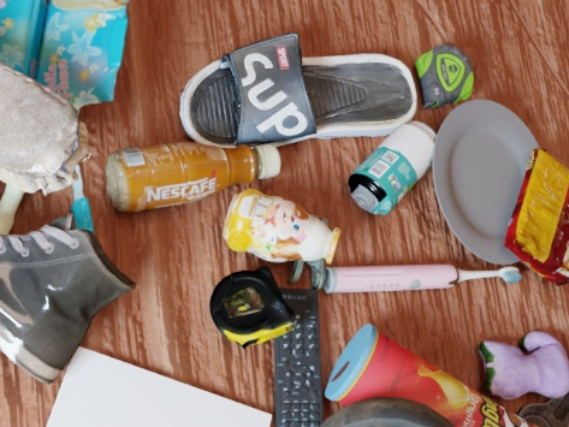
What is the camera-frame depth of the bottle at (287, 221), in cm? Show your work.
Edge pixels: (226, 214), (335, 249)
Real span parallel to the image plane ≈ 10.9 cm
Span in the image = √((335 - 226)² + (249 - 214)²) = 114 px
Focal length ≈ 1100 px
Distance from the camera = focal length × real span / span in the image = 1100 × 10.9 / 114 = 105.2 cm
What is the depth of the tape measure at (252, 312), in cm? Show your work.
Edge pixels: (232, 273), (266, 341)
Real span parallel to the image plane ≈ 7.2 cm
Span in the image = √((266 - 232)² + (341 - 273)²) = 76 px
Distance from the camera = focal length × real span / span in the image = 1100 × 7.2 / 76 = 104.2 cm
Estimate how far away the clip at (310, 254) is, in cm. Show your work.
Edge pixels: (312, 215), (312, 287)
Real span parallel to the image plane ≈ 7.1 cm
Span in the image = 287 - 215 = 72 px
Distance from the camera = focal length × real span / span in the image = 1100 × 7.1 / 72 = 108.5 cm
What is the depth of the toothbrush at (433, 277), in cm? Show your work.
Edge pixels: (323, 281), (521, 273)
Real span parallel to the image plane ≈ 20.2 cm
Span in the image = √((521 - 323)² + (281 - 273)²) = 198 px
Distance from the camera = focal length × real span / span in the image = 1100 × 20.2 / 198 = 112.2 cm
